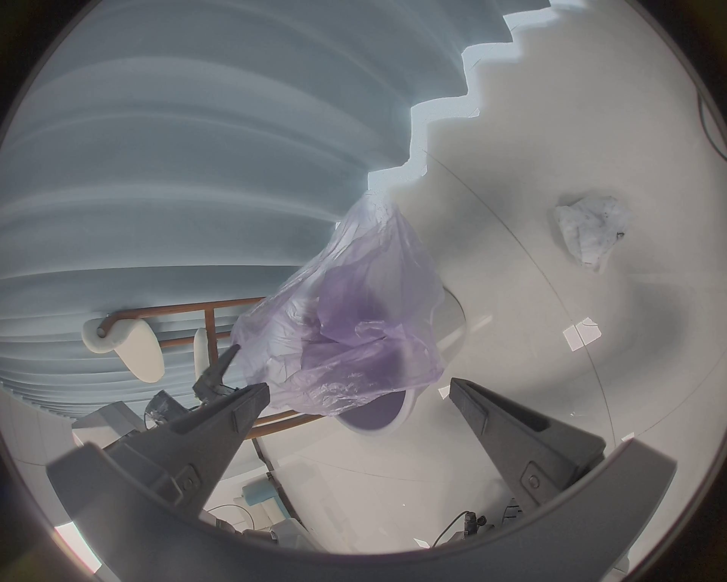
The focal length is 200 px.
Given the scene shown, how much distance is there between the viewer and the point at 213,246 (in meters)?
0.385

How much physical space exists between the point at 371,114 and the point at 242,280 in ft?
1.809

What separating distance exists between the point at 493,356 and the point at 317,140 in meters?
0.540

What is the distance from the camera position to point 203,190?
0.240 metres

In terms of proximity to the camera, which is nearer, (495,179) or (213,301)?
(495,179)

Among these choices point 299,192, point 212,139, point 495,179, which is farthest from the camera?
point 299,192

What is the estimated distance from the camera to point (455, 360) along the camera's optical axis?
364mm

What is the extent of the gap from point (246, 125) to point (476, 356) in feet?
1.950

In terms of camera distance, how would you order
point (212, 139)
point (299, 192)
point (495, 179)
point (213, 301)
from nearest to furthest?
point (212, 139) → point (495, 179) → point (299, 192) → point (213, 301)

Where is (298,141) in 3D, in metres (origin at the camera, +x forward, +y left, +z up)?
(0.320, 0.127, 0.295)

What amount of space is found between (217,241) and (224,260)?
1.97 inches

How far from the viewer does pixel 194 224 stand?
0.343 metres

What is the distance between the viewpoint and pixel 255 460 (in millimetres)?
2313

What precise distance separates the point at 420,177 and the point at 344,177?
0.564ft

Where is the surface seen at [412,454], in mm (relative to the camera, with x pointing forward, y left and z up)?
(429, -137, -441)

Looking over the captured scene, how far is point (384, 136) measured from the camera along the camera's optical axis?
325mm

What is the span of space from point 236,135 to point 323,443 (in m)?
1.137

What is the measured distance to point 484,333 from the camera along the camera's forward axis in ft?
1.051

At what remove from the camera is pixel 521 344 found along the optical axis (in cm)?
26.7

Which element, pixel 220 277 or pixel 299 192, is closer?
pixel 299 192

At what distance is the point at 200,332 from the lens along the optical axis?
18.14 inches

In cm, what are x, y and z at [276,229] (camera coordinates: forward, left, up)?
(48.0, 22.5, 16.3)

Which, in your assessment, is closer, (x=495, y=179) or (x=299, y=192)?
(x=495, y=179)
